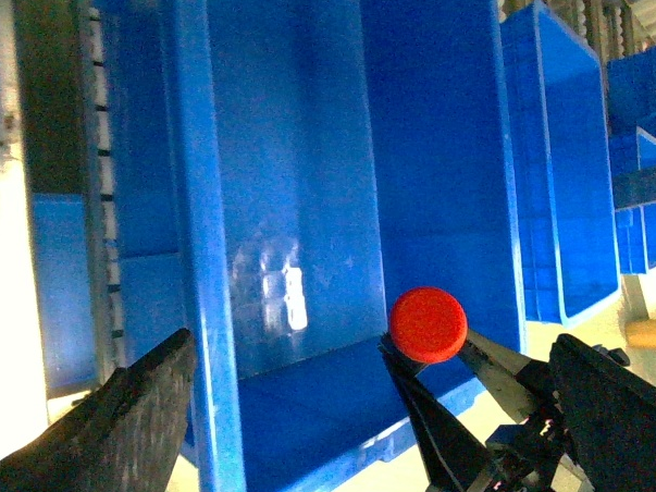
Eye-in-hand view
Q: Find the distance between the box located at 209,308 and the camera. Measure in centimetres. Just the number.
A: 19.3
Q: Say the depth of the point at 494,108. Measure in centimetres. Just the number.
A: 43.2
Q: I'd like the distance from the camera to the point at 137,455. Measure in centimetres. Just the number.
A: 7.3
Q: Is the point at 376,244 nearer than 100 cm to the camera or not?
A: Yep.
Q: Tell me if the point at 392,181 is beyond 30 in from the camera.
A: Nope.
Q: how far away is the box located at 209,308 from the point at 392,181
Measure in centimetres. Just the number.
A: 37.3
